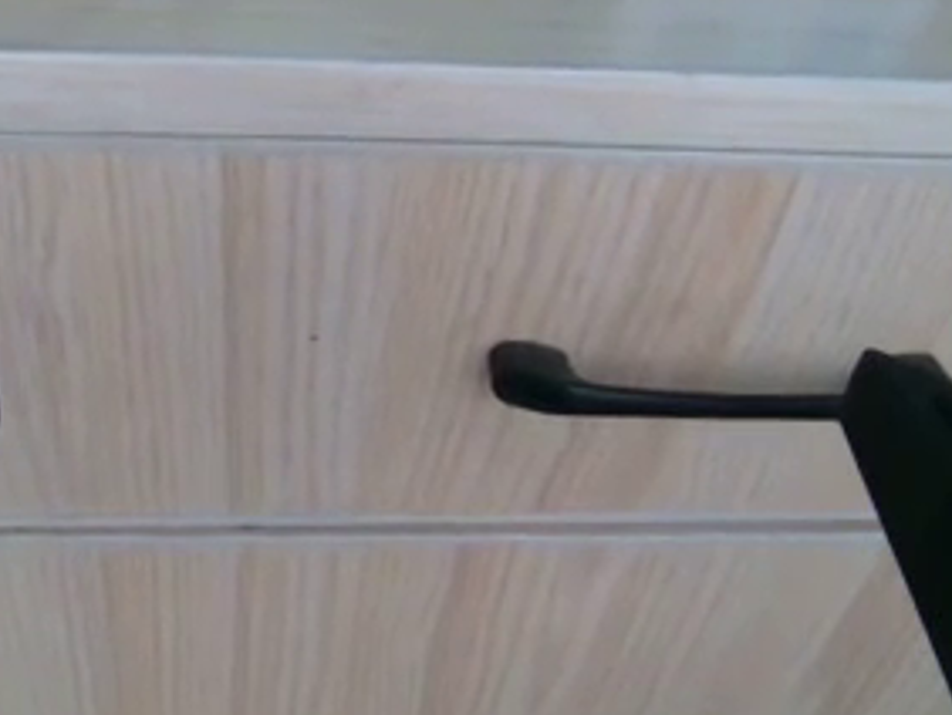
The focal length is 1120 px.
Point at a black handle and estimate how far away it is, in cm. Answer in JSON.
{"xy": [538, 386], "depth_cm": 28.0}
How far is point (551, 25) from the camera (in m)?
0.255
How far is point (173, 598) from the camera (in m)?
0.351
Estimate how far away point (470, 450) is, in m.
0.312
